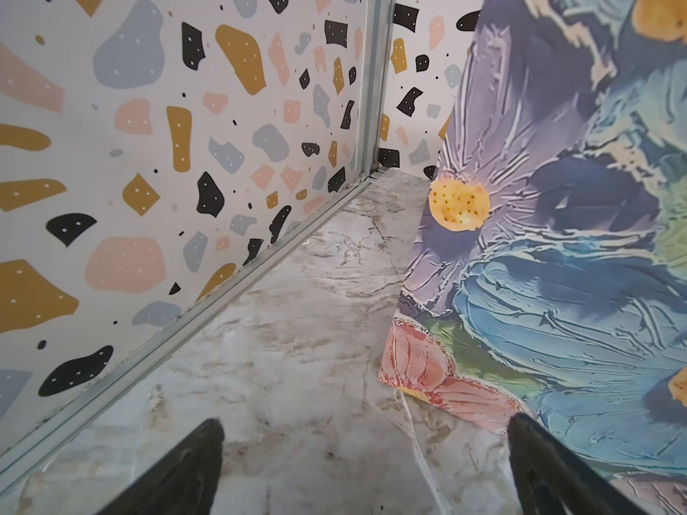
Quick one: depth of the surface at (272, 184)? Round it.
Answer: That's 38 centimetres.
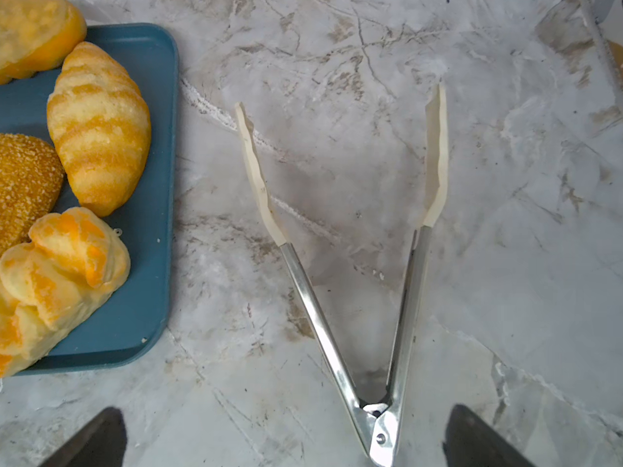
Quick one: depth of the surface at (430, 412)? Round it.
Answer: That's 22 centimetres.
